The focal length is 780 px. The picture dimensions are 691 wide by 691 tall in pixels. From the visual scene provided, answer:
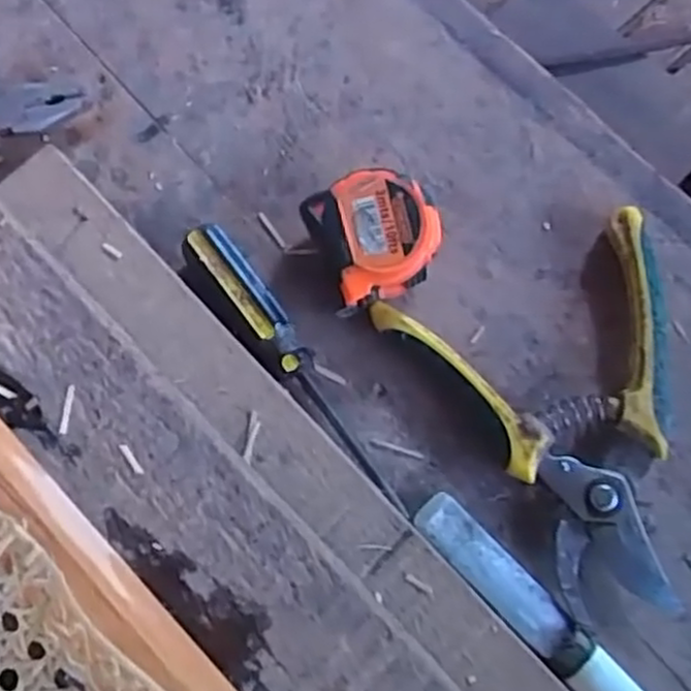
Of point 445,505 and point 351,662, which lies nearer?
point 351,662

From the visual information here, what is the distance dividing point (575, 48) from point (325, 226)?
95.9 centimetres

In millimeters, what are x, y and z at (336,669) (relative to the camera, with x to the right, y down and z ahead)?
(-3, 117, 279)

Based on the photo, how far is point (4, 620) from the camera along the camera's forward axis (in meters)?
0.25

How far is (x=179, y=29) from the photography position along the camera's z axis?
429 mm

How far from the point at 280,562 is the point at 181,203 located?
20.6 cm

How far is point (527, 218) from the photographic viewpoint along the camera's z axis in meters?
0.40

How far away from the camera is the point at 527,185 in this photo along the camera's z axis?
0.40m

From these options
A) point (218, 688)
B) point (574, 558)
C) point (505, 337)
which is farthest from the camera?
point (505, 337)

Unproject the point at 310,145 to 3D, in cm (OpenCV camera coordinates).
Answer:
(-1.9, -10.7, 41.4)

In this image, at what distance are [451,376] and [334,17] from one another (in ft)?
0.69

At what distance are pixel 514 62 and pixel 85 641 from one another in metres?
0.35

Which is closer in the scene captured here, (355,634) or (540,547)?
(355,634)

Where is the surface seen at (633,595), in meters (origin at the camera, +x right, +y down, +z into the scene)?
(0.131, 0.113, 0.355)

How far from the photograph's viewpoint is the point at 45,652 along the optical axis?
0.25 meters

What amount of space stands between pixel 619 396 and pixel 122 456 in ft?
0.75

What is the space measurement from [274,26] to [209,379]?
0.675 ft

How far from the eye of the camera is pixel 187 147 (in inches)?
16.44

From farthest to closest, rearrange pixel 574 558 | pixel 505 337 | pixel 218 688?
pixel 505 337 → pixel 574 558 → pixel 218 688

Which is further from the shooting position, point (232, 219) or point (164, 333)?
point (232, 219)

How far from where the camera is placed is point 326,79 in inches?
16.61

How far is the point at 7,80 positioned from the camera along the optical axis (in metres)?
0.42

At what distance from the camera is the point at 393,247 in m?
0.36
